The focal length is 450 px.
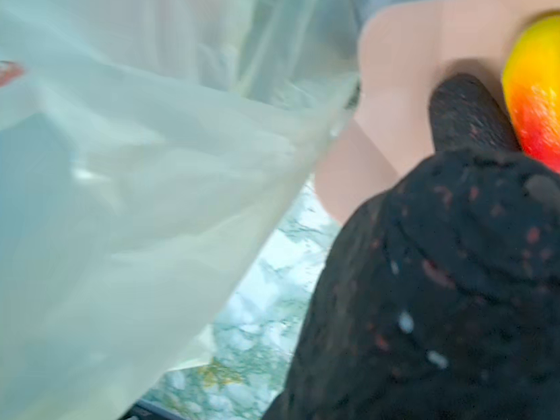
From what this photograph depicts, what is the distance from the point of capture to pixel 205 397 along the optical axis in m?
0.508

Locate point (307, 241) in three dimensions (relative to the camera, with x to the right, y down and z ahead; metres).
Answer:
(0.027, 0.024, 0.387)

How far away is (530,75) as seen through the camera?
0.203 m

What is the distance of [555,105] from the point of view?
20.0cm

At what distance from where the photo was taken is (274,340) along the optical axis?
0.435m

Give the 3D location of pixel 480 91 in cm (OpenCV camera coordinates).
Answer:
(11.2, -6.2, 23.0)

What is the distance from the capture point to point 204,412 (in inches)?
20.29

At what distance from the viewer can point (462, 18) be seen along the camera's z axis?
0.230 m

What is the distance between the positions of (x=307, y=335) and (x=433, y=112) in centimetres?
20.0

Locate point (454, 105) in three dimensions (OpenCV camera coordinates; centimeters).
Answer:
(9.8, -5.5, 23.6)

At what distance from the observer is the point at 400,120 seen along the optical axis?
27.9 cm

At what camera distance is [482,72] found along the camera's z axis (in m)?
0.248

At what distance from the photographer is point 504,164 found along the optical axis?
66 mm
